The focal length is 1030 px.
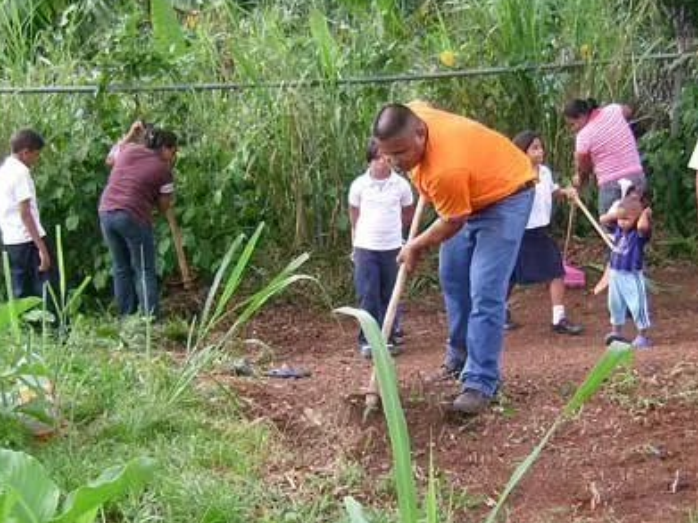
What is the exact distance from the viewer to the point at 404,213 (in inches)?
288

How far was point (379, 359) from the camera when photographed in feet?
6.27

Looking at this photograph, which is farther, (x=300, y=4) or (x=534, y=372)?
(x=300, y=4)

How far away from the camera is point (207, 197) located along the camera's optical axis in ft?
26.4

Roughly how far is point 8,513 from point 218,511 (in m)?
0.96

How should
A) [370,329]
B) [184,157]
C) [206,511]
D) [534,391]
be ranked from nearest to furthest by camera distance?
[370,329] → [206,511] → [534,391] → [184,157]

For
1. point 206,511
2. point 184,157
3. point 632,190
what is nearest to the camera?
point 206,511

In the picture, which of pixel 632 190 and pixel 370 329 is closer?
pixel 370 329

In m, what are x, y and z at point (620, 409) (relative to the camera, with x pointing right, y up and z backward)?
(1.24, -0.68, -4.59)

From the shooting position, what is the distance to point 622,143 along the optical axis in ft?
24.7

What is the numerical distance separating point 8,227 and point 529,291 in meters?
4.11

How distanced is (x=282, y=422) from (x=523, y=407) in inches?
44.9

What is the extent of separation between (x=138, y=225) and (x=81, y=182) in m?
1.11

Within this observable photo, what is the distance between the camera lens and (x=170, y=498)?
3.43m

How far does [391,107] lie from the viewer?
14.7ft

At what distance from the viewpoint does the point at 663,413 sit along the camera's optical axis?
4.50 metres

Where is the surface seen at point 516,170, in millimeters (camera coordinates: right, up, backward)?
(795, 431, -4838)

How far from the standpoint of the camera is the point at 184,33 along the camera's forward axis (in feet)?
31.1

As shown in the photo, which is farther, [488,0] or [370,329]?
[488,0]

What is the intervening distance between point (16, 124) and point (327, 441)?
198 inches

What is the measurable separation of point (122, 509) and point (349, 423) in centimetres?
133

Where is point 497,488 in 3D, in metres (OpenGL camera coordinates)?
(0.57, -0.88, -3.91)

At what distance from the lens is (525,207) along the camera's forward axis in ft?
16.0
